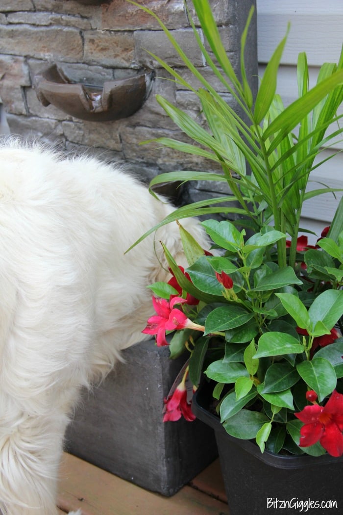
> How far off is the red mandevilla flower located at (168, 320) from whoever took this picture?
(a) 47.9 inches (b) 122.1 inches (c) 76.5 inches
a
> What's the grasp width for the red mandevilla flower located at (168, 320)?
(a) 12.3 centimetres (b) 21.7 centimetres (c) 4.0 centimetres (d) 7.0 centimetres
d
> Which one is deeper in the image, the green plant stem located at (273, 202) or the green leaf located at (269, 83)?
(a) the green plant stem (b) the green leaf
a
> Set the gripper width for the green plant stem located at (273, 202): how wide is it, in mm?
10 millimetres.
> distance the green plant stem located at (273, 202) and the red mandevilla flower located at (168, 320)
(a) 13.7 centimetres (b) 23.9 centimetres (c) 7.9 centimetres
b
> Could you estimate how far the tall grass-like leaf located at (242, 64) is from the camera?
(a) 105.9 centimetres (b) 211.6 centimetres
a
